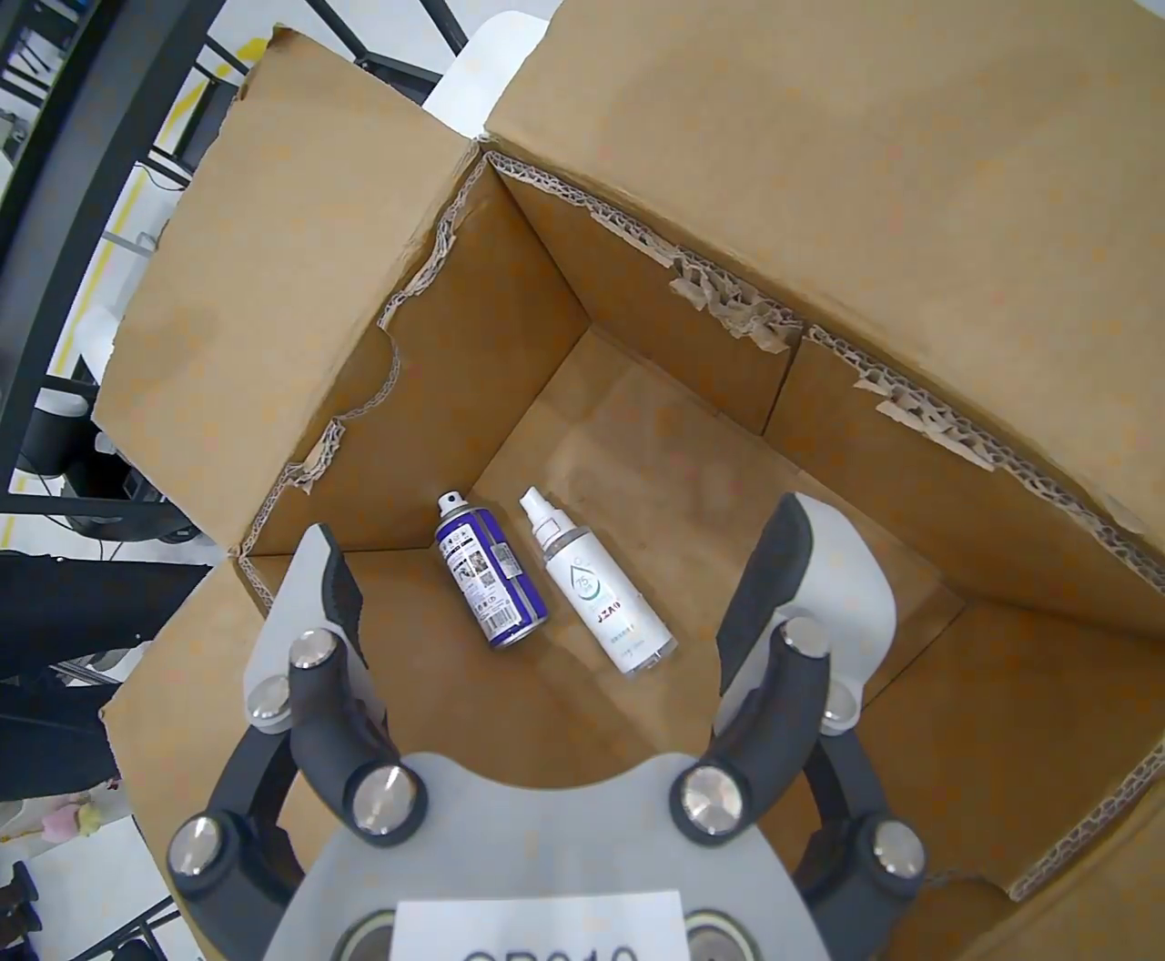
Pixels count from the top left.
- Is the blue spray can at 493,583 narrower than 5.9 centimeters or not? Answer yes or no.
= Yes
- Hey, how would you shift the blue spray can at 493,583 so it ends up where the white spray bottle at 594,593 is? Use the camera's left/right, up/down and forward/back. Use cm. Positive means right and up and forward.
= (6.3, -0.1, -2.2)
